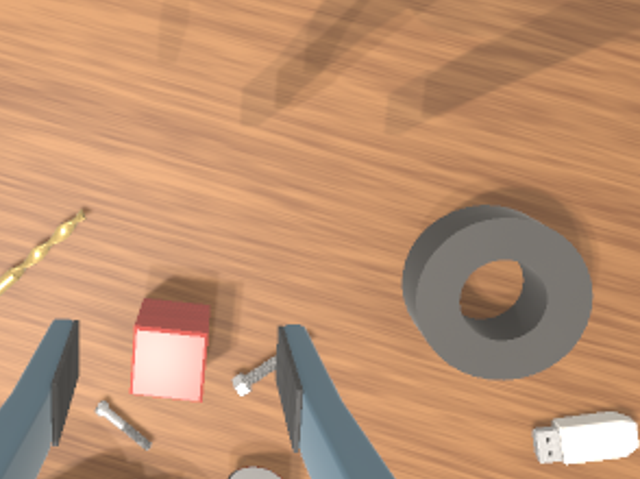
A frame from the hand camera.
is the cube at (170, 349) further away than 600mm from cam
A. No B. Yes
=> A. No
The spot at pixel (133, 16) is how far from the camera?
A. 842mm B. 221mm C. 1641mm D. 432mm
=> B. 221mm
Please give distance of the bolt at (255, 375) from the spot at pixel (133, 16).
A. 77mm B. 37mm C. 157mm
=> C. 157mm
